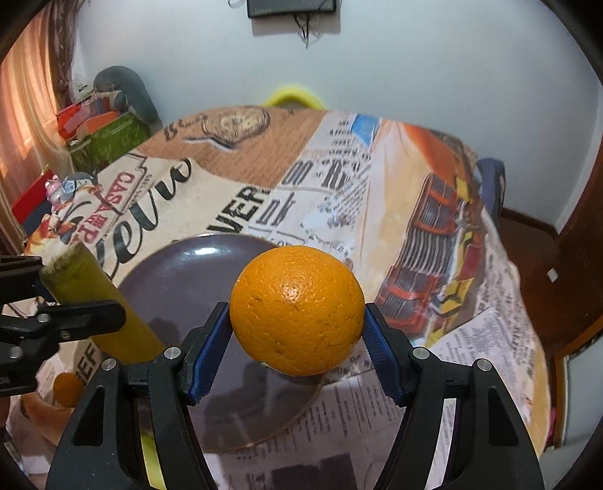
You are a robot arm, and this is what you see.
What distance separates pixel (316, 221) from the camera?
25 centimeters.
So how far away from us is pixel (398, 68) in this picture?
73 centimeters.
How far from the camera would you say pixel (469, 350) is?
14 centimeters.
Measured from the camera, is pixel (351, 141) farther than pixel (309, 200)?
Yep.
What's the distance to pixel (210, 436) from the camera position?
10 centimeters.
